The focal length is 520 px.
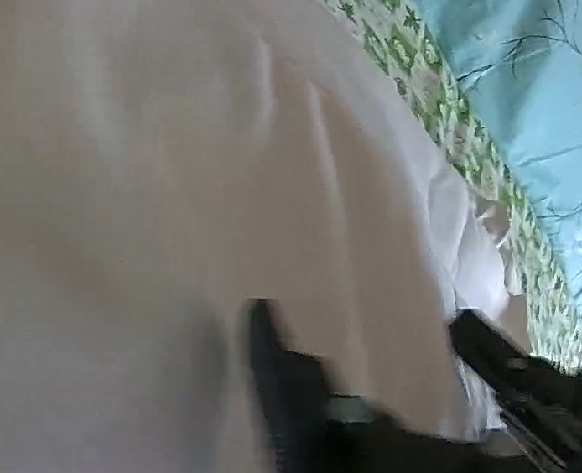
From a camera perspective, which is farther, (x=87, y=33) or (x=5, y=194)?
(x=87, y=33)

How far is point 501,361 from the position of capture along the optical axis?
23.7cm

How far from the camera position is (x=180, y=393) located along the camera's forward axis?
12.6cm

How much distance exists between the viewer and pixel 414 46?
46.7cm

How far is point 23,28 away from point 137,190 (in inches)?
2.02

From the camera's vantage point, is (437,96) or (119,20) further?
(437,96)

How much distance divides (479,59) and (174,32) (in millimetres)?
474

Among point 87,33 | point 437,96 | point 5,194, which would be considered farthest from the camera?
point 437,96

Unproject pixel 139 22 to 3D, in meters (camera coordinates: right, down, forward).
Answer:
(-0.046, -0.067, 0.148)

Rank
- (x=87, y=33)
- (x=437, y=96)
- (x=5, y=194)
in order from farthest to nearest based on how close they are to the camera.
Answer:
(x=437, y=96) → (x=87, y=33) → (x=5, y=194)

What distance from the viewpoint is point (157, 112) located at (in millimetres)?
145

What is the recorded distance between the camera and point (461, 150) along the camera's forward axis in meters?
0.52

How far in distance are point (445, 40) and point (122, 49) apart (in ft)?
1.55

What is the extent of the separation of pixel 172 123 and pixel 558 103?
0.59 metres

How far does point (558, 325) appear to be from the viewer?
747 mm

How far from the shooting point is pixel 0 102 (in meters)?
0.10

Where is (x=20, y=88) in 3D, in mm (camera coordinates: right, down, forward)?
(-61, -34, 103)

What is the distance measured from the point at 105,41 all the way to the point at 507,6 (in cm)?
49.6

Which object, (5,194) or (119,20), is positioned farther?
(119,20)

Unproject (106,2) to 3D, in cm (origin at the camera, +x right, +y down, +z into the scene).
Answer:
(-5.3, -7.0, 13.6)

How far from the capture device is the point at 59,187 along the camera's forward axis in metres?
0.11

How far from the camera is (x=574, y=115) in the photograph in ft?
1.96
